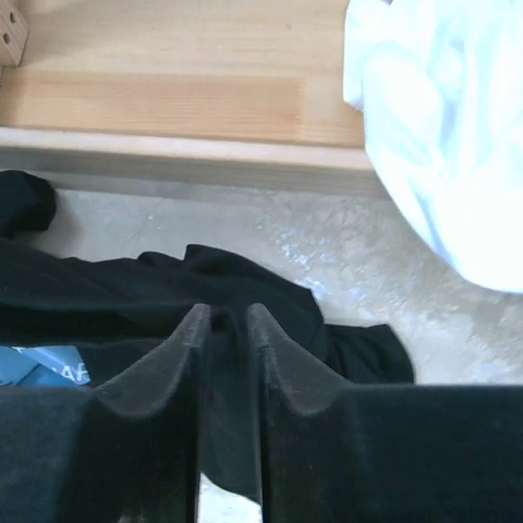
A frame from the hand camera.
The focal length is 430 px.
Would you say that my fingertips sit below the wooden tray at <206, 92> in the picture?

Yes.

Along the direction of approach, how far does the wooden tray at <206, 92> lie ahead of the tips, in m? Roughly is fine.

It's 0.26 metres.

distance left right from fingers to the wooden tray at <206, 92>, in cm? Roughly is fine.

Approximately 2 centimetres left.

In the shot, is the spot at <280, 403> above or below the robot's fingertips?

The spot at <280, 403> appears below the robot's fingertips in the shot.

